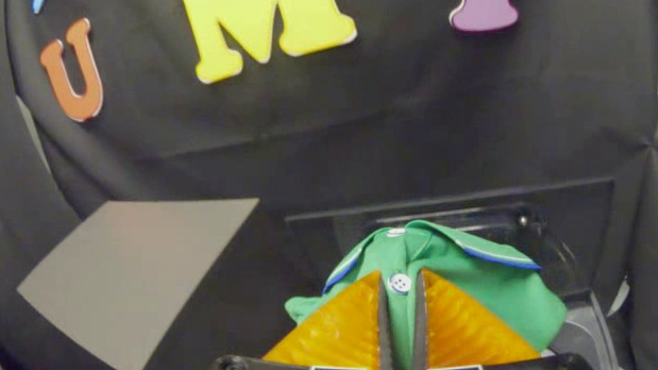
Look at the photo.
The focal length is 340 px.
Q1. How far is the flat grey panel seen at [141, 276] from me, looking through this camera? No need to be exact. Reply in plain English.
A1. Depth: 335 mm.

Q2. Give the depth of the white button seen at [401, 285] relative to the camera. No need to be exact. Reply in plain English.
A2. It's about 136 mm away.

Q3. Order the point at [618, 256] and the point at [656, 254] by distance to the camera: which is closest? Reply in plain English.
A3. The point at [656, 254], it seems.

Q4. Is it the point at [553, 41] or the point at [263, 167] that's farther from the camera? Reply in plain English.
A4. I'd go with the point at [263, 167].

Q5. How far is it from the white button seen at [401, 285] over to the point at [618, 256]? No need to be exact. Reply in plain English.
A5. 820 mm or so.

